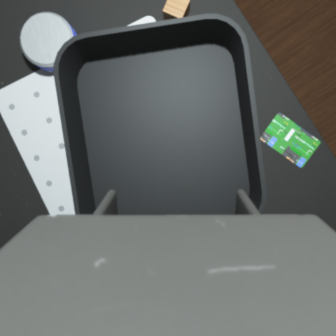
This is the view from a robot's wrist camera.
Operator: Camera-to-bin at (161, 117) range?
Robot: The estimated depth of the bin at (161, 117) from the camera is 46.0 cm.
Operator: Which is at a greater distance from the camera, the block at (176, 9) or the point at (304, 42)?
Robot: Between the block at (176, 9) and the point at (304, 42), the object deeper in the scene is the point at (304, 42).
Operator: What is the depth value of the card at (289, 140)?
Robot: The camera sees the card at (289, 140) at a depth of 45.4 cm.
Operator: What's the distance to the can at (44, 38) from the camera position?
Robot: The can at (44, 38) sits 43.1 cm from the camera.
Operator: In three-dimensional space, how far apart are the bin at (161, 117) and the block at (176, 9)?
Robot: The 3D distance between the bin at (161, 117) and the block at (176, 9) comes to 16.5 cm.
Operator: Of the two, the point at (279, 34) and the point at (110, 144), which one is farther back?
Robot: Of the point at (279, 34) and the point at (110, 144), the one with the larger depth is the point at (279, 34).
